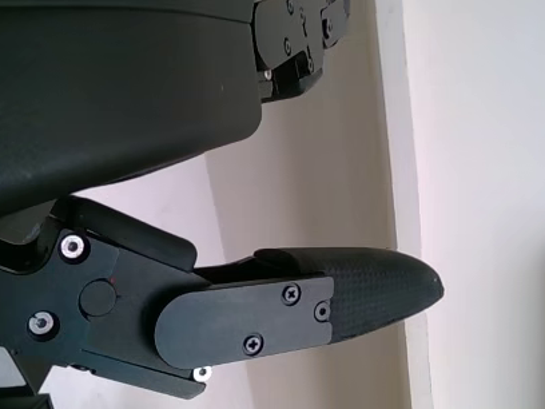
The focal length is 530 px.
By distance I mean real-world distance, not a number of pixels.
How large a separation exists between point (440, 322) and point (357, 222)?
14.0cm

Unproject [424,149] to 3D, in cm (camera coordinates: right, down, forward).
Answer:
(13.7, -5.0, 50.2)

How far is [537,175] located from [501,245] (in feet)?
0.234

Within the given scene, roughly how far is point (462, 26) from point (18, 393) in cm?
44.9

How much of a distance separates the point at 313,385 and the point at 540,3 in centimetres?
41.8

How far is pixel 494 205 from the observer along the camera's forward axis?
0.519 meters

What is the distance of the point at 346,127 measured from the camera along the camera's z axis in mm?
486

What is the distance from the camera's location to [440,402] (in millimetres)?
571

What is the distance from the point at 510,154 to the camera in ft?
1.667

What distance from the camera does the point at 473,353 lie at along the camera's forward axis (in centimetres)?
55.8

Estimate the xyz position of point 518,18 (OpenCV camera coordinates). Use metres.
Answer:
(0.207, -0.157, 0.480)

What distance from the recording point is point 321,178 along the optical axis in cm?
51.5

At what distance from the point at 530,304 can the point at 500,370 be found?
0.259ft

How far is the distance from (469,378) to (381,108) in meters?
0.312

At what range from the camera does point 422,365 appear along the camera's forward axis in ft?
1.677

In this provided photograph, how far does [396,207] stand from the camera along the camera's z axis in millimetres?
460

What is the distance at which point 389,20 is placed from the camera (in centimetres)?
42.2

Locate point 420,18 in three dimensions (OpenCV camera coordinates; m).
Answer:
(0.124, -0.158, 0.474)
